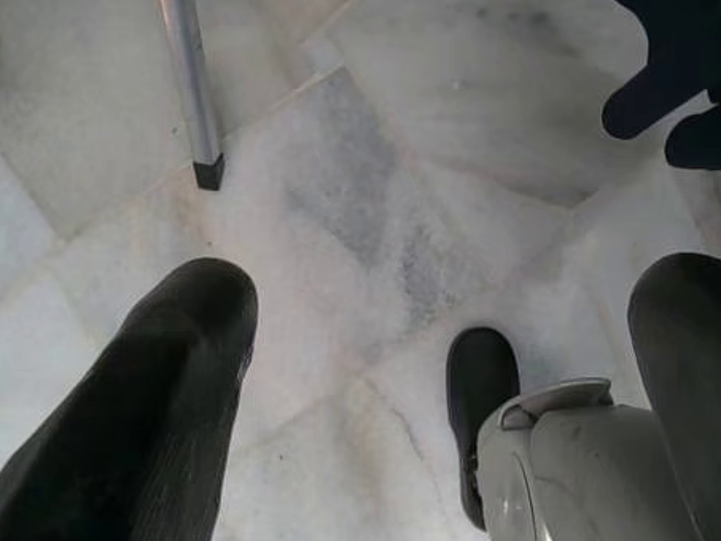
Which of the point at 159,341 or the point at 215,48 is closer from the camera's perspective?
the point at 159,341

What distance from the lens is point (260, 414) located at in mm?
631

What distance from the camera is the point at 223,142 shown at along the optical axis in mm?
636

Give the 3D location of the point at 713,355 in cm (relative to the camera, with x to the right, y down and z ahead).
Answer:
(4.5, 1.1, 7.8)

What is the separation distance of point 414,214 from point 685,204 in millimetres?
266

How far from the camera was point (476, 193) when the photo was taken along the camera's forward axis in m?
0.62

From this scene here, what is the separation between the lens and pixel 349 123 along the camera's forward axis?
2.059 ft

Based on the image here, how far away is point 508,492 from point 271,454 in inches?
13.94

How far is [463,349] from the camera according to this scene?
602mm

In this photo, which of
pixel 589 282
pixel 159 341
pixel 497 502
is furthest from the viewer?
pixel 589 282

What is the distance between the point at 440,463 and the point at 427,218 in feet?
0.79

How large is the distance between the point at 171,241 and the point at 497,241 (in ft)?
1.05

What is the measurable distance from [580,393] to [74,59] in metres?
0.58

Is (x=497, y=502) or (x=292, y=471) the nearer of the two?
(x=497, y=502)

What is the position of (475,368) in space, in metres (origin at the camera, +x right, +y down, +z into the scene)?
(0.106, 0.090, 0.583)

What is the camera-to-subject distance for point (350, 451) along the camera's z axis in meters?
0.62

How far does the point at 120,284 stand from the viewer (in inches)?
25.22

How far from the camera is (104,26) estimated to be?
641mm

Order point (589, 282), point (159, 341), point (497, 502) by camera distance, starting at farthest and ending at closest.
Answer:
point (589, 282), point (497, 502), point (159, 341)

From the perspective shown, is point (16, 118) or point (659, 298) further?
point (16, 118)

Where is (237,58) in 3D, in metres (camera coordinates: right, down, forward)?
(-0.120, -0.209, 0.633)

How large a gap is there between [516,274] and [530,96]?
17.6cm

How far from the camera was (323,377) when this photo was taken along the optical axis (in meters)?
0.63
